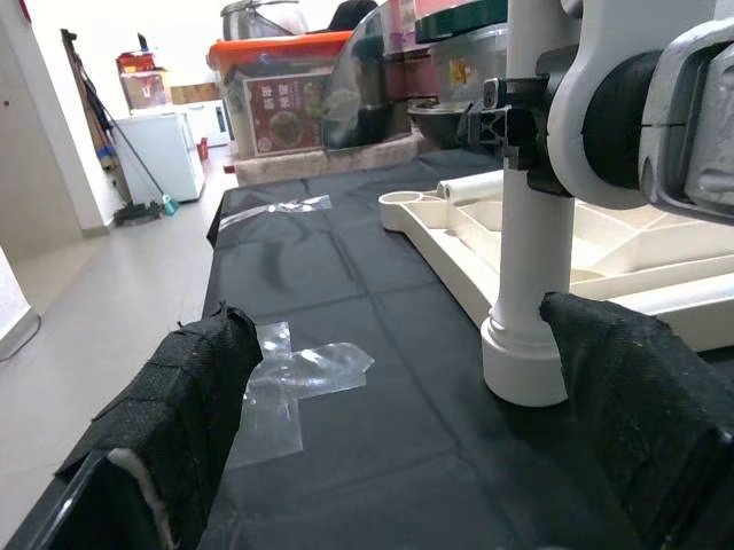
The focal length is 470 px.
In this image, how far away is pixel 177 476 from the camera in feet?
0.222

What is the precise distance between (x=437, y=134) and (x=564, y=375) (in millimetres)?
998

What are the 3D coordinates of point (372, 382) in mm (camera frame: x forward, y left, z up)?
(306, -2, -71)

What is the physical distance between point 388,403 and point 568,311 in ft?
0.666

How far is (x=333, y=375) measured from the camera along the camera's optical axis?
0.317 meters

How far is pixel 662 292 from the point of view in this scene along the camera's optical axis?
11.62 inches

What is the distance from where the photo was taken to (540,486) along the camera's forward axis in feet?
0.716

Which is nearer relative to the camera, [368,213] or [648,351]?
[648,351]

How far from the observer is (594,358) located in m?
0.085

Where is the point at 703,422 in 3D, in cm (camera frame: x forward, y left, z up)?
(6.1, -4.4, -1.9)

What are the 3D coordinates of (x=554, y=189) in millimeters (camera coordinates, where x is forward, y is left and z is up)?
(205, -82, 37)

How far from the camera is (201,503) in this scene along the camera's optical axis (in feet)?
0.247

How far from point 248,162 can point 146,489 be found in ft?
3.947

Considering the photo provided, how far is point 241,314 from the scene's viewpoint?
9.8 centimetres

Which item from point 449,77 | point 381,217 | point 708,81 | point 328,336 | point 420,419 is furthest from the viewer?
point 449,77

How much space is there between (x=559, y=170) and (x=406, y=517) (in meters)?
0.164

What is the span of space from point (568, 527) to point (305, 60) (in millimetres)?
1194

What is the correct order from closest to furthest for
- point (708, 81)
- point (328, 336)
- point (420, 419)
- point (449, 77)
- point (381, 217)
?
point (708, 81)
point (420, 419)
point (328, 336)
point (381, 217)
point (449, 77)

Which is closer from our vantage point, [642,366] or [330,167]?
[642,366]

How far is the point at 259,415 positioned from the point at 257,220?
0.429 meters

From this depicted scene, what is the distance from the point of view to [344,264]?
0.496 meters

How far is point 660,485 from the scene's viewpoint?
6.8 centimetres

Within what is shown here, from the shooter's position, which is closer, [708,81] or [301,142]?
[708,81]
